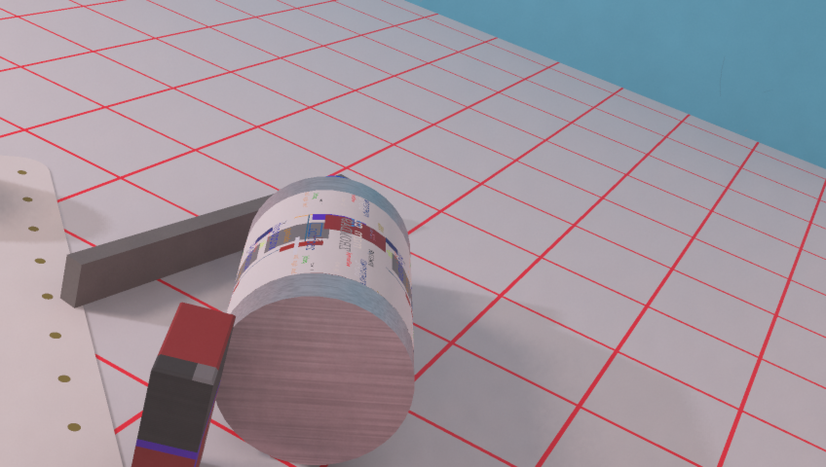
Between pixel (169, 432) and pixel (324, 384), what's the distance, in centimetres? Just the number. 6
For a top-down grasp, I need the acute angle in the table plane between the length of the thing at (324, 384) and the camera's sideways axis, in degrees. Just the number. 89
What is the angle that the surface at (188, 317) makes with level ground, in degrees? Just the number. 0
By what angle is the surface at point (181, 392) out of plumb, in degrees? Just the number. 0
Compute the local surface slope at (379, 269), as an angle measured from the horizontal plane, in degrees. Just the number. 25
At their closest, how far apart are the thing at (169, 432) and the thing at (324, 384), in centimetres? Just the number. 1
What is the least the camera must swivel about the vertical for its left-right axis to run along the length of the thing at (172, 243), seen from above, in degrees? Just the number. 55
